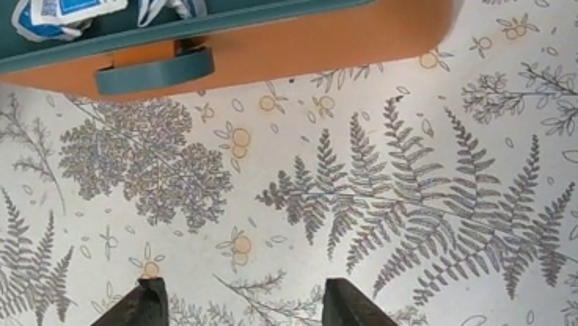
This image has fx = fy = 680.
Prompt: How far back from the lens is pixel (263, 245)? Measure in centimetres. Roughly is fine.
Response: 38

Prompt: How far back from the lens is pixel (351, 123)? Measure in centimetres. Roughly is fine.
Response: 36

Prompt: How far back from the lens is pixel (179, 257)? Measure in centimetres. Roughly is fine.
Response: 39

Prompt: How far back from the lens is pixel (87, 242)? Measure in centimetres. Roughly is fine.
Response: 41

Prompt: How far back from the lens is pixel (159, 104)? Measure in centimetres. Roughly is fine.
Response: 40

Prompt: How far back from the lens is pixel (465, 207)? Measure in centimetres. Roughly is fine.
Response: 34

